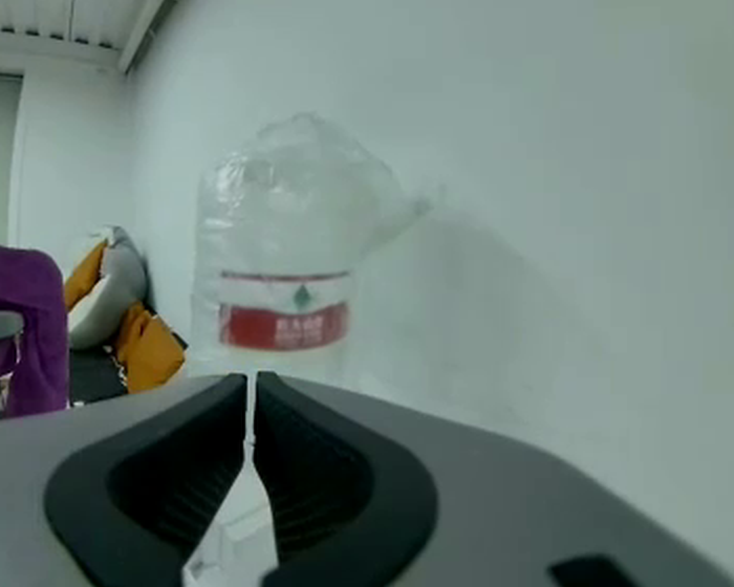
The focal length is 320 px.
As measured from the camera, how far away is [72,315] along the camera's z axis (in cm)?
123.5

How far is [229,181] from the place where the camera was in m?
0.355

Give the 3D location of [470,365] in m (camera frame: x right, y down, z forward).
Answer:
(0.162, 0.113, 0.520)

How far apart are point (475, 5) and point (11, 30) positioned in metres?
3.256

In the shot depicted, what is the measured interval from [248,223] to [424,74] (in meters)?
0.407

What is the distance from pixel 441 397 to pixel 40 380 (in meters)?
0.543

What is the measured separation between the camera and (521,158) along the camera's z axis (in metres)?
0.428

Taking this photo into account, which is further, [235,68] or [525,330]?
[235,68]

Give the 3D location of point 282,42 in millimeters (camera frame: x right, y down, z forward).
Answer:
(-192, -687, 686)

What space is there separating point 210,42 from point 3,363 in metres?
1.393

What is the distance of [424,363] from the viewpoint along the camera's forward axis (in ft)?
1.874

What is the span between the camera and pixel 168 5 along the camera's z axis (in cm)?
123.7

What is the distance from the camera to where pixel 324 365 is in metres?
0.438

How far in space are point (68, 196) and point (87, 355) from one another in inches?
61.41

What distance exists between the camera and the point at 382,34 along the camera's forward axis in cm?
51.0

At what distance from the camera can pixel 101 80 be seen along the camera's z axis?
1656mm

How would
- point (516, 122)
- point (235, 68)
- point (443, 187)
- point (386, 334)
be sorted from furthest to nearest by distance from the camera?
point (235, 68) > point (386, 334) > point (443, 187) > point (516, 122)

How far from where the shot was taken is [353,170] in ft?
1.328

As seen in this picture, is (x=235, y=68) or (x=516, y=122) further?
(x=235, y=68)

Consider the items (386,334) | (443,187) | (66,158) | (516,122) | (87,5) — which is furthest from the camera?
(66,158)

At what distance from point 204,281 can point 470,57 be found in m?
0.529

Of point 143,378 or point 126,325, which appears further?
point 126,325

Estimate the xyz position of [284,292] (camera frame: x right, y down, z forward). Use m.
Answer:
(-0.097, 0.001, 0.374)
